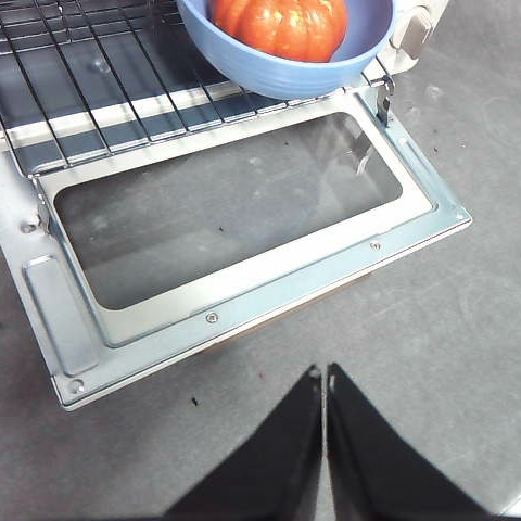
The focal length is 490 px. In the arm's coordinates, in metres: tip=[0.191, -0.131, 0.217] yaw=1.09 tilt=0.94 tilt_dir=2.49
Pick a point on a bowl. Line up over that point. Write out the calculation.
Bowl: at (295, 70)
Where the gripper would land: (253, 489)
Offset right in the picture ~ -0.004 m
Offset up in the picture ~ 0.196 m
Picture right, in the arm's axes = (cos(yaw), sin(yaw)) = (cos(1.09), sin(1.09)) = (0.462, 0.887)
Picture up, in the arm's axes = (-sin(yaw), cos(yaw)) = (-0.887, 0.462)
Move = offset right * picture right + offset up * picture up = -0.004 * (0.462, 0.887) + 0.196 * (-0.887, 0.462) = (-0.176, 0.087) m
Goal = tip + move = (0.191, -0.131) + (-0.176, 0.087) = (0.015, -0.044) m
Length of the move = sqrt((-0.176)**2 + 0.087**2) = 0.196 m
Lined up to begin with (within 0.02 m)? 0.196 >= 0.02, so no
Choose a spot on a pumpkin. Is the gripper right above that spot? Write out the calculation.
Pumpkin: at (280, 23)
Where the gripper would land: (253, 489)
Offset right in the picture ~ -0.015 m (measured parallel to the ground, though from here the point appears right of the landing spot)
Offset up in the picture ~ 0.234 m
Picture right, in the arm's axes = (cos(yaw), sin(yaw)) = (cos(1.09), sin(1.09)) = (0.462, 0.887)
Picture up, in the arm's axes = (-sin(yaw), cos(yaw)) = (-0.887, 0.462)
Move = offset right * picture right + offset up * picture up = -0.015 * (0.462, 0.887) + 0.234 * (-0.887, 0.462) = (-0.214, 0.095) m
Goal = tip + move = (0.191, -0.131) + (-0.214, 0.095) = (-0.023, -0.036) m
Length of the move = sqrt((-0.214)**2 + 0.095**2) = 0.234 m
Lined up (within 0.02 m)? 0.234 >= 0.02, so no
